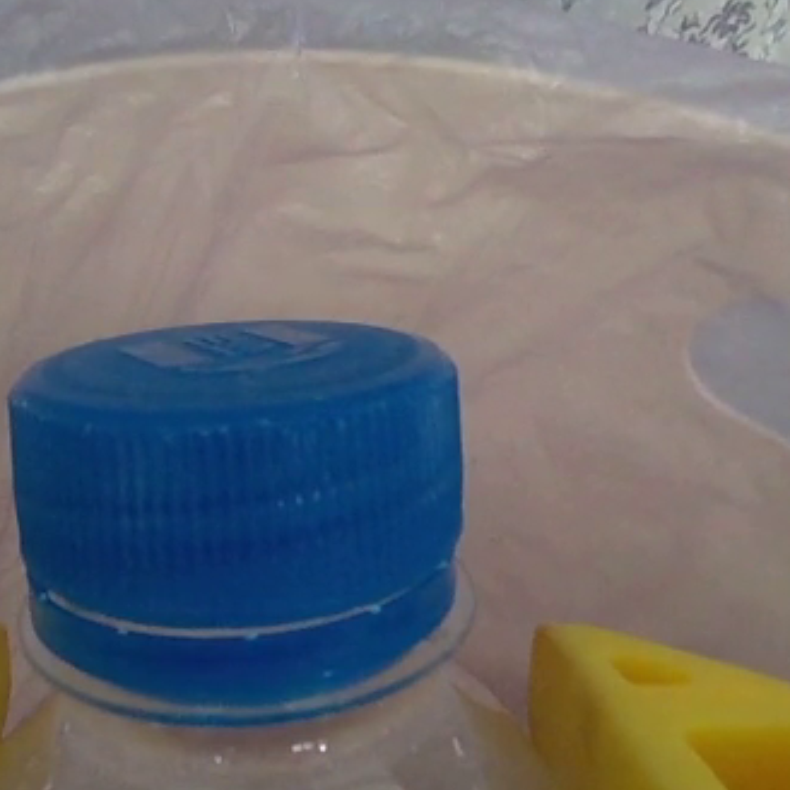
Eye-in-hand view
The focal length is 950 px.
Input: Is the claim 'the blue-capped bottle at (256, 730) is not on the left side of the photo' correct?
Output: no
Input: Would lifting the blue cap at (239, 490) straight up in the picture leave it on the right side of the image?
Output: no
